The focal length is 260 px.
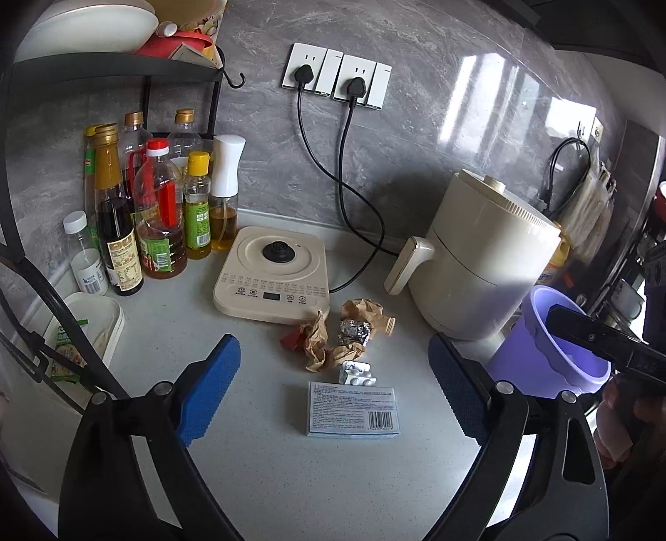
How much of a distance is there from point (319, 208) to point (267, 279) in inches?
7.64

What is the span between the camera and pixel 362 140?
42.2 cm

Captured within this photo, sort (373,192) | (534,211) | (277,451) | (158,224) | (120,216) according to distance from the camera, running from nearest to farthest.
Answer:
1. (277,451)
2. (120,216)
3. (158,224)
4. (534,211)
5. (373,192)

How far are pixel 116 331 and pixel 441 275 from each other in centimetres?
48.3

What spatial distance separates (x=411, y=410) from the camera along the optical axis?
0.283 metres

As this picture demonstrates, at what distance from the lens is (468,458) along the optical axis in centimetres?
22.7

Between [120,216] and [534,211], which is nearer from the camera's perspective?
[120,216]

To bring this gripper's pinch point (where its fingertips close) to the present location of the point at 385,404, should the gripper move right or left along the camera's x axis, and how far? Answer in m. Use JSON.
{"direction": "right", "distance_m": 0.061}

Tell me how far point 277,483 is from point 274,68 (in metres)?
0.571

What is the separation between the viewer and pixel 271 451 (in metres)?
0.208

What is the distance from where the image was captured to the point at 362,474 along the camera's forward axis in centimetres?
20.5

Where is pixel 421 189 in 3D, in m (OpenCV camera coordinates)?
(0.183, -0.157, 0.484)

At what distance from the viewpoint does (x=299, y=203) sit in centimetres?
49.1

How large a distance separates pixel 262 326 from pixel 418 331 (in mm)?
252

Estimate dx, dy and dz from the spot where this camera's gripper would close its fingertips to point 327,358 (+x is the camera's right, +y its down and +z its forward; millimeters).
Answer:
(-6, 79, 173)

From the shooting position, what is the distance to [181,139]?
12.69 inches

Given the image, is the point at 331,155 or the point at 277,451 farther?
the point at 331,155

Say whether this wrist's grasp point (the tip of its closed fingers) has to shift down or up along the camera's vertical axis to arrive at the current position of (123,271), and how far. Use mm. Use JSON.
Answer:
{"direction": "up", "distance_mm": 28}

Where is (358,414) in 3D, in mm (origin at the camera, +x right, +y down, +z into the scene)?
(29, 161, 246)

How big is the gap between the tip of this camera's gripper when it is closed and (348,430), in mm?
169

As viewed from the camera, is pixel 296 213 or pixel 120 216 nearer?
pixel 120 216

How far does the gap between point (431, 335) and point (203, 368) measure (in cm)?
40.2

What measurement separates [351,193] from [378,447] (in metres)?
0.428

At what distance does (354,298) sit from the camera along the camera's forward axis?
1.431 feet

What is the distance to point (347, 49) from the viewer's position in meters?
0.317

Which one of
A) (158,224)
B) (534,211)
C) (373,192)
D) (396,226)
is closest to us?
(158,224)

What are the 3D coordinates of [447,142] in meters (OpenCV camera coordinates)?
(0.227, -0.244, 0.424)
